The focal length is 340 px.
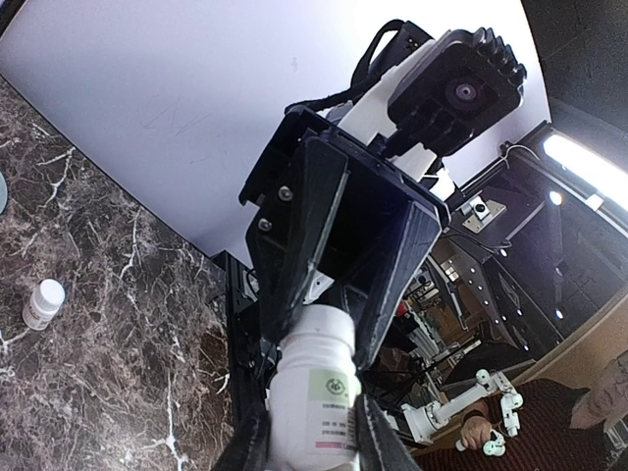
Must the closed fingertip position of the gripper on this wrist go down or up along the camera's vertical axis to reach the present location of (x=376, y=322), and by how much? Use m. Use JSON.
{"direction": "up", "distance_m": 0.023}

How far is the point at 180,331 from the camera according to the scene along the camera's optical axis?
1.577 feet

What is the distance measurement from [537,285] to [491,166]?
4655 millimetres

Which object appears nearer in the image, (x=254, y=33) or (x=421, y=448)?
(x=254, y=33)

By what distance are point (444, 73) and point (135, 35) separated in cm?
60.1

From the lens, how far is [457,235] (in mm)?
845

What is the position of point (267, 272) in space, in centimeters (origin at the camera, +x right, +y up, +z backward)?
(-1.6, -1.4, -13.6)

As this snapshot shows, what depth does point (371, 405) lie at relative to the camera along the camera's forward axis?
0.279ft

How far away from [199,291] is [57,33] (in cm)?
57.5

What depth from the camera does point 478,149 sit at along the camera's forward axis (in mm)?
764

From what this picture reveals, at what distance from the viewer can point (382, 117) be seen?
0.153 metres

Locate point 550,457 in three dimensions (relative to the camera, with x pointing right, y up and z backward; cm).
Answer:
(70.4, -63.4, -64.0)

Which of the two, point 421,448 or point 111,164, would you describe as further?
point 421,448

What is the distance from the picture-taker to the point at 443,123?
0.119m

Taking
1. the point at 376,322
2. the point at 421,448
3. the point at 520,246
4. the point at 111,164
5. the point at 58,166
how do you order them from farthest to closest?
the point at 520,246 → the point at 421,448 → the point at 111,164 → the point at 58,166 → the point at 376,322

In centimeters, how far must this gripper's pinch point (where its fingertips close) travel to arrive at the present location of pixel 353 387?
1.5

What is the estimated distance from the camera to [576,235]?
10.489ft

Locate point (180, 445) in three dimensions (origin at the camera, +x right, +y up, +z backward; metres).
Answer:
(-0.152, -0.253, -0.334)

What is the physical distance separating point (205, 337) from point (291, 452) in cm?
49.1

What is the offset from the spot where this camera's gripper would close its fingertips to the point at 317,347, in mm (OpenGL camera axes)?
(1, 20, -7)

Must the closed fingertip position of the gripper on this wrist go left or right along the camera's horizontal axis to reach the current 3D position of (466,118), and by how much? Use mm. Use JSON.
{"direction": "right", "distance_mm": 59}

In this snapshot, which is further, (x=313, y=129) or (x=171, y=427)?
(x=171, y=427)

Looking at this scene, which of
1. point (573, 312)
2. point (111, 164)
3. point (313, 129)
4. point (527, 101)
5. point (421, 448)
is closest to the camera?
point (313, 129)

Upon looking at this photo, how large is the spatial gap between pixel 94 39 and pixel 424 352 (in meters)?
4.193

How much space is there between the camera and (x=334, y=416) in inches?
3.15

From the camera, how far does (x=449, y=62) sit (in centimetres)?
9.8

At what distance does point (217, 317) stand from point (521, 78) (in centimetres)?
58.6
